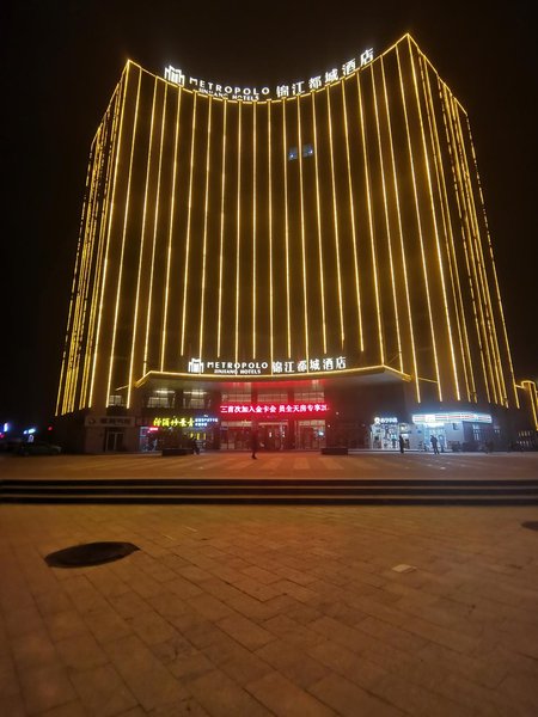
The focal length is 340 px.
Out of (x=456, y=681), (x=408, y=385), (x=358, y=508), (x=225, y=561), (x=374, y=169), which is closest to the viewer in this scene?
(x=456, y=681)

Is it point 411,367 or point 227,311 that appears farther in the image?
point 227,311

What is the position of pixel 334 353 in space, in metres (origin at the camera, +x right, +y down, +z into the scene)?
(8.07, -0.67, 41.91)

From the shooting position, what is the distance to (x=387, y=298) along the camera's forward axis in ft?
134

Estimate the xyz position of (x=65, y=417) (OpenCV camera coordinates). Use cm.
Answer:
(-2712, 787, 4503)

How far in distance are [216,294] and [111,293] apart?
1290cm

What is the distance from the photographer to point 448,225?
40.2 metres

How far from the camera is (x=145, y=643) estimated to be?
3.37 meters

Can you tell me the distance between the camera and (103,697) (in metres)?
2.63

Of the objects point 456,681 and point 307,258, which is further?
point 307,258

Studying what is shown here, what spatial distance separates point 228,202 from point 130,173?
13572mm

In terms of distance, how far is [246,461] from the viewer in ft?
70.2

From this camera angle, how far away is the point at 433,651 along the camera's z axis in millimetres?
3162

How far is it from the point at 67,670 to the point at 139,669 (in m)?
0.63

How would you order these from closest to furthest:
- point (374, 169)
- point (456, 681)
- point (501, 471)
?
1. point (456, 681)
2. point (501, 471)
3. point (374, 169)

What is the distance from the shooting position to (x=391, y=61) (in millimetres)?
47594

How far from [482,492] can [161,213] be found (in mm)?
45758

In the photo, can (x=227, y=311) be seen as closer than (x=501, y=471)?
No

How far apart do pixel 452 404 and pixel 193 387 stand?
27.5 m

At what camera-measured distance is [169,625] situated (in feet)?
12.1

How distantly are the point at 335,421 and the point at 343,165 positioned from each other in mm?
35949

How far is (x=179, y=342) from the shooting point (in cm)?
4169

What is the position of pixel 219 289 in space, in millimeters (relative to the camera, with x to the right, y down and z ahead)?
(-6639, -9198, 45281)
